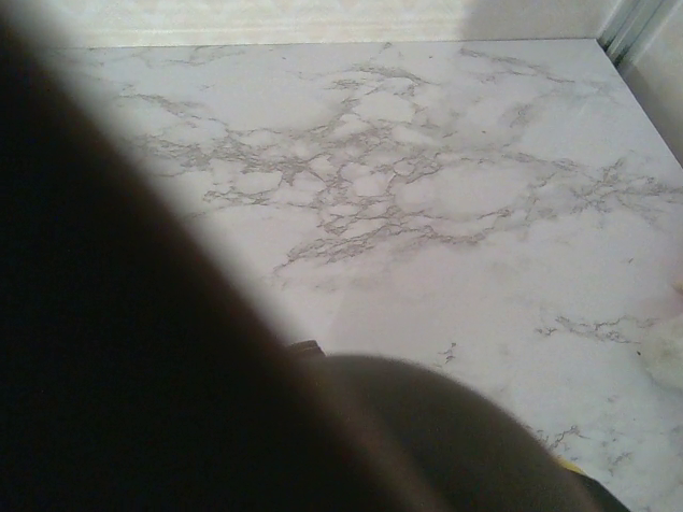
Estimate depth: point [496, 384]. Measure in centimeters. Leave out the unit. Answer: 28.4
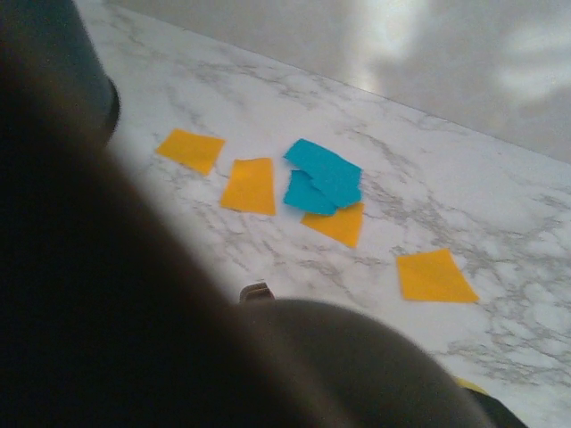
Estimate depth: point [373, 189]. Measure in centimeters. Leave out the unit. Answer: 34.7
